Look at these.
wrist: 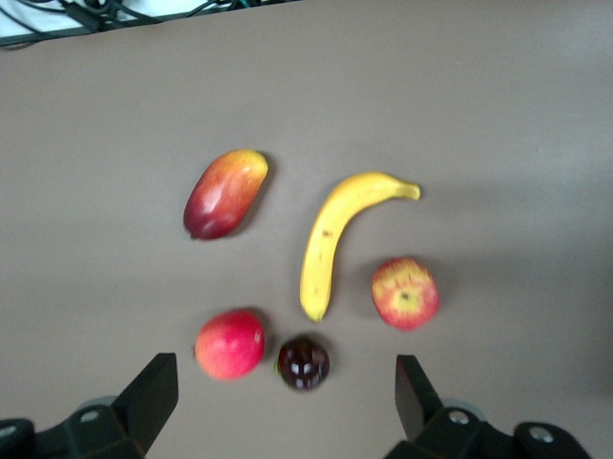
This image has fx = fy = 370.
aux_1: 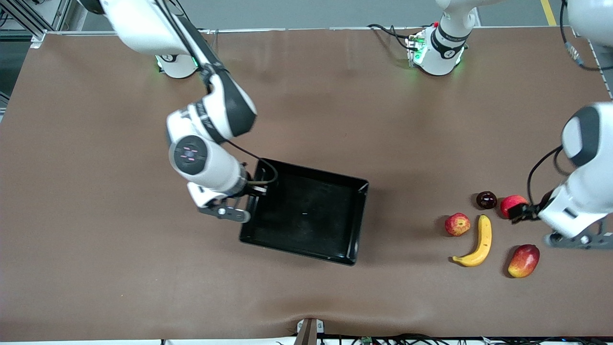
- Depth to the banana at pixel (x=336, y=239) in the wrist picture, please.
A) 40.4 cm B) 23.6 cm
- A) 40.4 cm
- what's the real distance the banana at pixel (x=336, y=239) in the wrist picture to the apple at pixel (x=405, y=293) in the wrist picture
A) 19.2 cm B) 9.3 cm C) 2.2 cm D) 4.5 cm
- B) 9.3 cm
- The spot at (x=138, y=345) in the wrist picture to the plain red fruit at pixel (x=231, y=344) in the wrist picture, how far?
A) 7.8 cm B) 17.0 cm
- B) 17.0 cm
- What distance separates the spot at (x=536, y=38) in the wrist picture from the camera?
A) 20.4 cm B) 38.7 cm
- B) 38.7 cm
